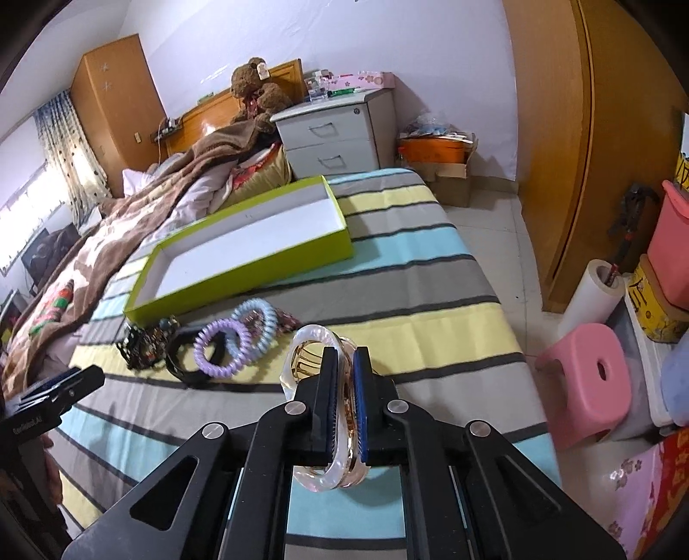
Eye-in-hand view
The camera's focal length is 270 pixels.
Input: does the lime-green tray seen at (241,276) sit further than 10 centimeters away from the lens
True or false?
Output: true
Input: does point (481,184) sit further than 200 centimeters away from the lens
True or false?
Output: false
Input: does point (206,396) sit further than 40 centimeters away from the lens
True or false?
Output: false
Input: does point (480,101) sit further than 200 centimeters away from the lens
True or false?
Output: false
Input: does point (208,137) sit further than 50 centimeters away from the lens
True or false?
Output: true
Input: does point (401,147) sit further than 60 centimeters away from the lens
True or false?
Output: true
